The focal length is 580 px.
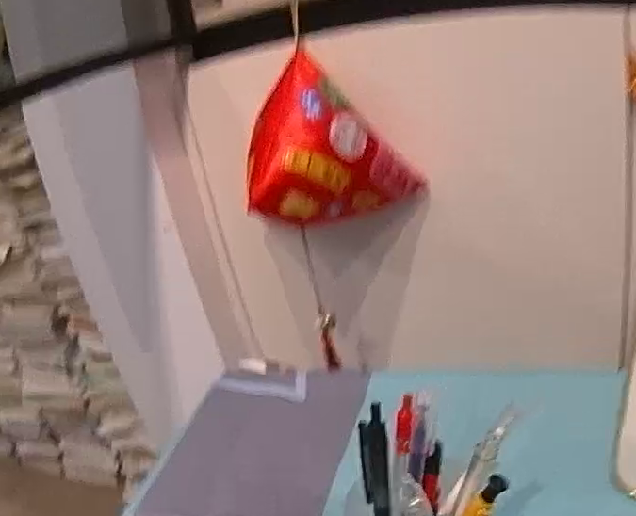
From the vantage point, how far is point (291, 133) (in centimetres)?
57.6

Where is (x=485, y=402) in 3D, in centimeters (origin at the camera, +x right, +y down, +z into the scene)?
(14.0, 12.0, 46.1)

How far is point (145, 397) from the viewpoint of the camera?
933 mm

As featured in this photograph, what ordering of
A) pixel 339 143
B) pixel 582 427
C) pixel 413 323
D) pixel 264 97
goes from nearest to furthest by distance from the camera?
pixel 582 427
pixel 339 143
pixel 264 97
pixel 413 323

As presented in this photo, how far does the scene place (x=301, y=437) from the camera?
18.72 inches

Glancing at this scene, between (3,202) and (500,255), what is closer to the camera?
(500,255)

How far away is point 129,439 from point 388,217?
0.786 m

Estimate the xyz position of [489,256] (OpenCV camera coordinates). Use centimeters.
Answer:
(20.1, -0.5, 67.0)

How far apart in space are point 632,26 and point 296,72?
34.9 cm

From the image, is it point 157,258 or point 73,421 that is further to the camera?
point 73,421

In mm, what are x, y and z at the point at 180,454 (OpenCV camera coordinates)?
(-129, 168, 495)

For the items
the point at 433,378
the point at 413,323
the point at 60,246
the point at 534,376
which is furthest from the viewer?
the point at 60,246

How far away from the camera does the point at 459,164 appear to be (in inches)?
25.12

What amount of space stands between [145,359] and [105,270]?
15.8 centimetres

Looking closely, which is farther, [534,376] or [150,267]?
[150,267]

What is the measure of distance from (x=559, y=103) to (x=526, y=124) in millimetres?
44

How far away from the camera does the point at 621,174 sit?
22.31 inches

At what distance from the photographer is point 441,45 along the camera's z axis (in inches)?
23.19

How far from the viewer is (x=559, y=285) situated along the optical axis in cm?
64.9

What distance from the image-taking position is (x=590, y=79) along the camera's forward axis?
0.540 metres

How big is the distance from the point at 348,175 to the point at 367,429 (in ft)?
1.153

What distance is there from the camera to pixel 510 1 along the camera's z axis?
55.6cm

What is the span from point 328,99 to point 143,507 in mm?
424
